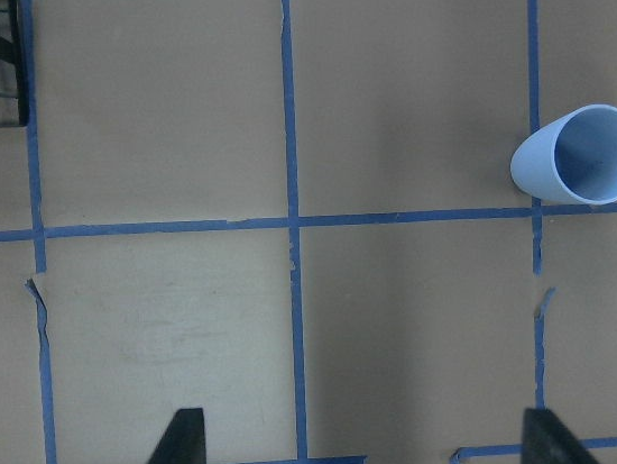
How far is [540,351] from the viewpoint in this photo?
51.6 centimetres

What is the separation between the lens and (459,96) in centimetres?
50.5

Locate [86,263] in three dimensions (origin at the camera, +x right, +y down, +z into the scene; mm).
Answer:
(-210, 30, 498)

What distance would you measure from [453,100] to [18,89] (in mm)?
408

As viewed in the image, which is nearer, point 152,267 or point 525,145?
point 525,145

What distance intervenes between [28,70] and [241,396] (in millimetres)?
367

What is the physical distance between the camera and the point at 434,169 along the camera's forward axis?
0.506 metres

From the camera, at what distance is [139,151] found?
49.6 centimetres

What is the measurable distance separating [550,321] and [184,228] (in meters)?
0.372

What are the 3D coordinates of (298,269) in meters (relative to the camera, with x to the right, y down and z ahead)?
(-0.009, 0.036, 0.505)

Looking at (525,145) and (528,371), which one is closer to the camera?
(525,145)

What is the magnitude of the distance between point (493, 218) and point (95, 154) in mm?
387

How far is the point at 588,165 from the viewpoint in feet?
1.553

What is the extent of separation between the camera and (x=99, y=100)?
49.3 centimetres

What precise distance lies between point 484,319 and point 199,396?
289 mm

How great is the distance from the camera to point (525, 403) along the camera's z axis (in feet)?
1.696

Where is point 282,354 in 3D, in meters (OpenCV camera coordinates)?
(-0.026, 0.119, 0.507)

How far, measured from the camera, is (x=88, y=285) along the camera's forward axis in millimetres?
499

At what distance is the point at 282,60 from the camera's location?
49.8 centimetres

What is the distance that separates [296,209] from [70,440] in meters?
0.311
